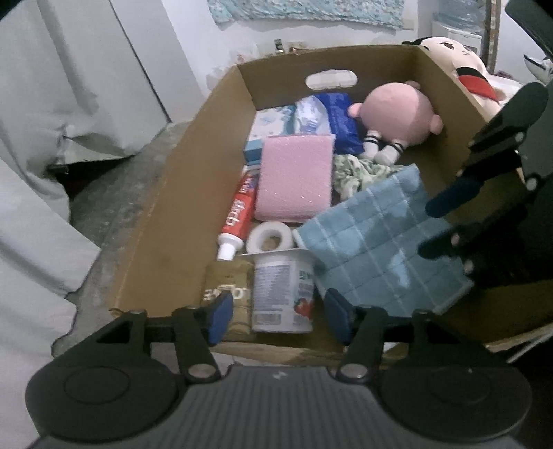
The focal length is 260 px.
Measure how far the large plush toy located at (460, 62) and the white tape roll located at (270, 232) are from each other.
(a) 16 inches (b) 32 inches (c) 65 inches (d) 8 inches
a

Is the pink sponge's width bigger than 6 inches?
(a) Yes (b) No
b

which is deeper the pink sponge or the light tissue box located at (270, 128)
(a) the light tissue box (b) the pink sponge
a

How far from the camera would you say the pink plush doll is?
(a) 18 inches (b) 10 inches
b

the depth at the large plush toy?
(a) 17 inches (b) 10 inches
b

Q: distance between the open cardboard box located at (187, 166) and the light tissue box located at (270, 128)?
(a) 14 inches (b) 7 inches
b

